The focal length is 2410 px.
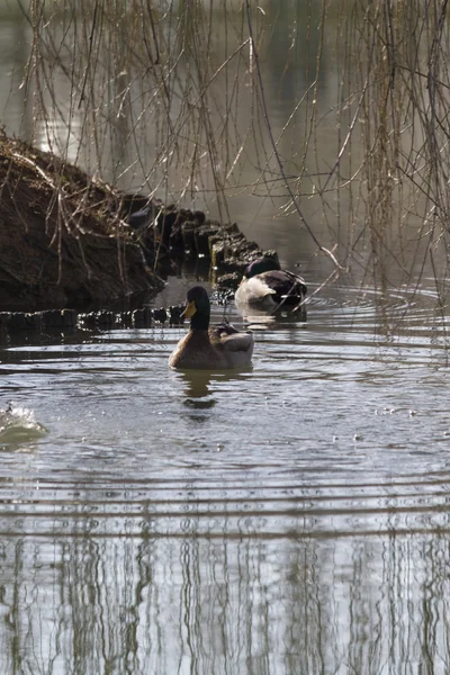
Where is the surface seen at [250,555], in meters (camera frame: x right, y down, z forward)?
(0.10, 0.84, 9.29)

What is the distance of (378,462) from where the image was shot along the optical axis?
480 inches

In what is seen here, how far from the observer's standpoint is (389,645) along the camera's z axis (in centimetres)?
762

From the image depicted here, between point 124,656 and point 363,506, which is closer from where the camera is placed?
point 124,656

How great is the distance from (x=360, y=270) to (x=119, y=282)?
290 cm

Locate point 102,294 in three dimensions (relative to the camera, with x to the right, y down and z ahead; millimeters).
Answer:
(-1277, -453, 25172)

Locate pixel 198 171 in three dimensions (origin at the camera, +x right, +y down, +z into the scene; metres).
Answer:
(-0.09, -0.57, 8.32)

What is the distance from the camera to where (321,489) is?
439 inches

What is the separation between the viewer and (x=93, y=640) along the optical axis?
304 inches

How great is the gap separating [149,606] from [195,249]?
2369 cm

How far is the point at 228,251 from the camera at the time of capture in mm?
30328

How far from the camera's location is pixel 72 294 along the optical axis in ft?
81.9

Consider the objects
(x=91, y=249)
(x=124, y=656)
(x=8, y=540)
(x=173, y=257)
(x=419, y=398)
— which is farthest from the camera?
(x=173, y=257)

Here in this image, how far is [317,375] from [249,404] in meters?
1.74

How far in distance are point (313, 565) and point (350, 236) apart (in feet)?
5.72

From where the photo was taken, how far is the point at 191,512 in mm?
10453

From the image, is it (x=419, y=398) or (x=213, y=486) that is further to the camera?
(x=419, y=398)

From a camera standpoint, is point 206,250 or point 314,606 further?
point 206,250

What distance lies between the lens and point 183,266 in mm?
30062

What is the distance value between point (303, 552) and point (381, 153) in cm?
213

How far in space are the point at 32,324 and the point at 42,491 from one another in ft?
33.2

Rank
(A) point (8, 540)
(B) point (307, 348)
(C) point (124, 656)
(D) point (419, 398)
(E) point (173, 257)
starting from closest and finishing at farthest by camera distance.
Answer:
(C) point (124, 656) → (A) point (8, 540) → (D) point (419, 398) → (B) point (307, 348) → (E) point (173, 257)

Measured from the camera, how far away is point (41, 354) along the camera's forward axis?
61.8 ft
